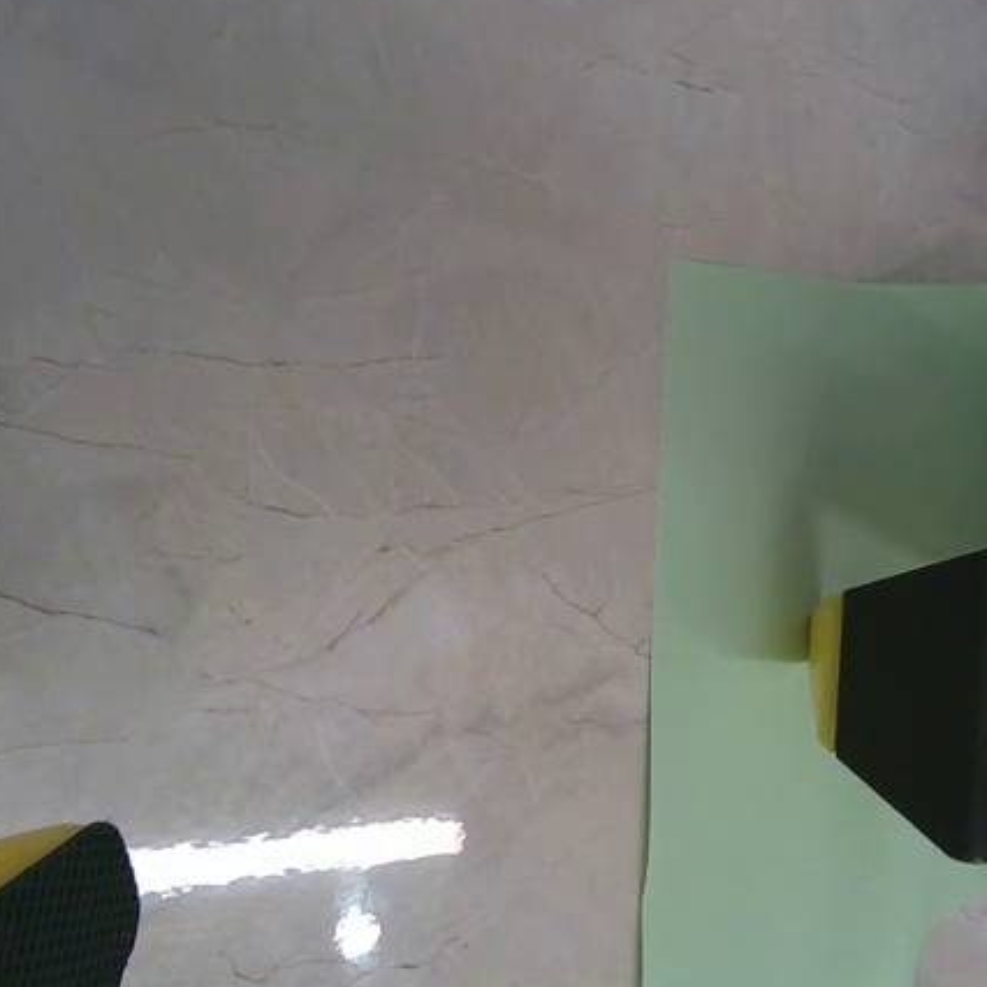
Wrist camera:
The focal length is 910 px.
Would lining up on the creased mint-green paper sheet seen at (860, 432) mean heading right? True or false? True.
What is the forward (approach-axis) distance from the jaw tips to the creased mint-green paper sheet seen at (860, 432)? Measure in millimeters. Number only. 148
